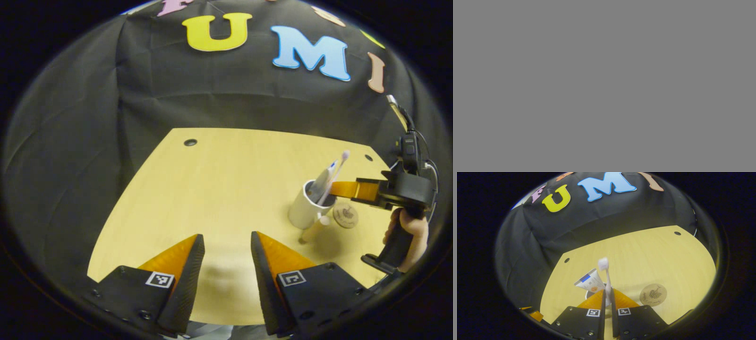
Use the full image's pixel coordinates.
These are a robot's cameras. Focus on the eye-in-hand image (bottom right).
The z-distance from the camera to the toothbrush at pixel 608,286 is 5.7 inches.
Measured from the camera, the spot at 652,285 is 8.3 inches away.
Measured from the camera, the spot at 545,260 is 29.2 inches away.
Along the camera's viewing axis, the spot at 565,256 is 24.4 inches out.
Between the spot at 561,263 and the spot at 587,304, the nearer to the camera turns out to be the spot at 587,304.
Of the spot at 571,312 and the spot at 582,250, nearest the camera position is the spot at 571,312.
